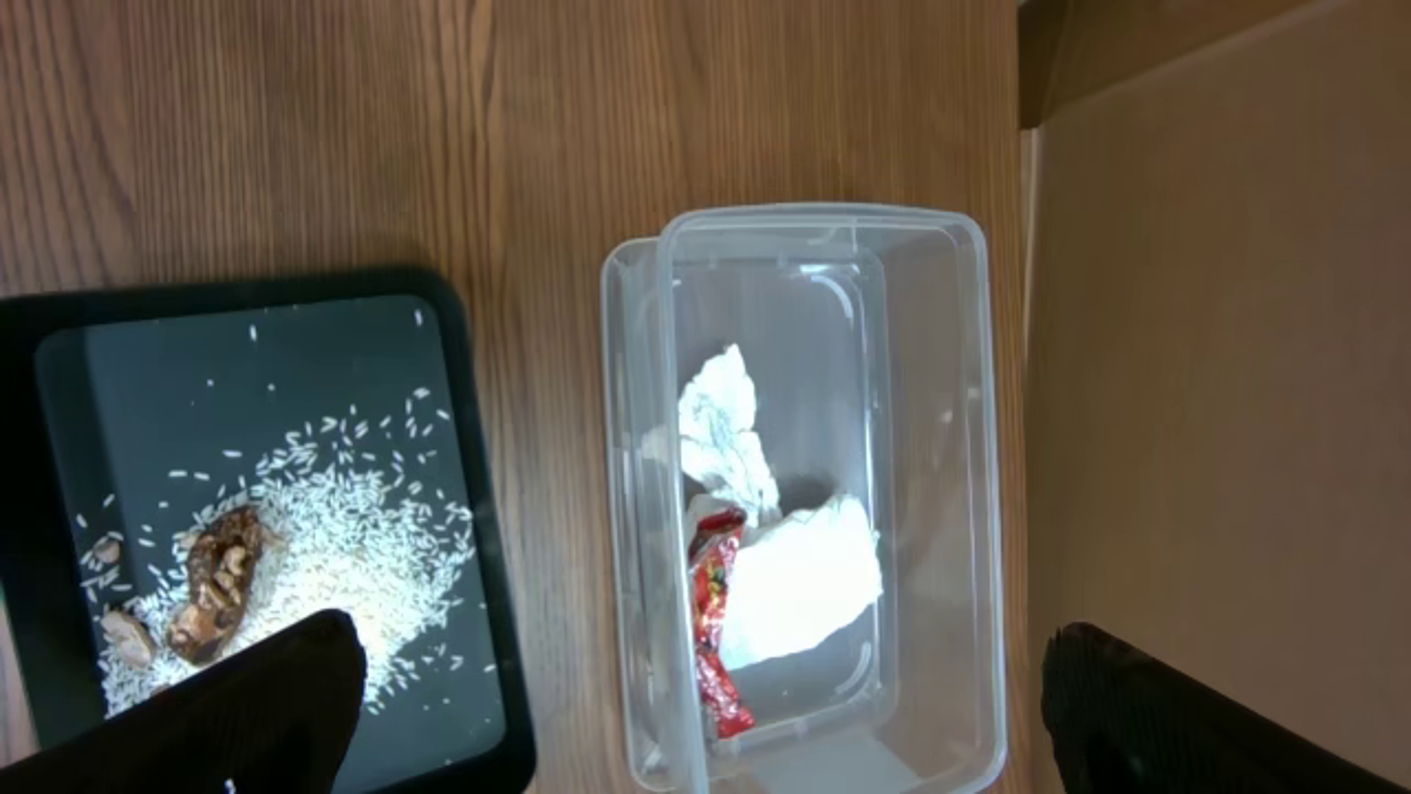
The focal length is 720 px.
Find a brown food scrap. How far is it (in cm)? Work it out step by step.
Pixel: (228, 548)
Opposite edges: (194, 663), (236, 510)
Size in pixels = √((236 - 194)² + (663 - 510)²) = 159 px
Real size ≈ 7.1 cm
Depth = focal length × real size / size in pixels = 720 × 7.1 / 159 = 32.2 cm
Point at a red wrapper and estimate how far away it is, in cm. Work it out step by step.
Pixel: (717, 530)
Opposite edges: (716, 515), (725, 738)
Size in pixels = √((725 - 716)² + (738 - 515)²) = 223 px
Real size ≈ 12.7 cm
Depth = focal length × real size / size in pixels = 720 × 12.7 / 223 = 41.0 cm
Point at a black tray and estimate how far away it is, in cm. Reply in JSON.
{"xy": [100, 464], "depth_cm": 31.4}
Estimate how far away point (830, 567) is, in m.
0.423
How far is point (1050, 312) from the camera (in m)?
0.571
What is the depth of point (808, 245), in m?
0.413
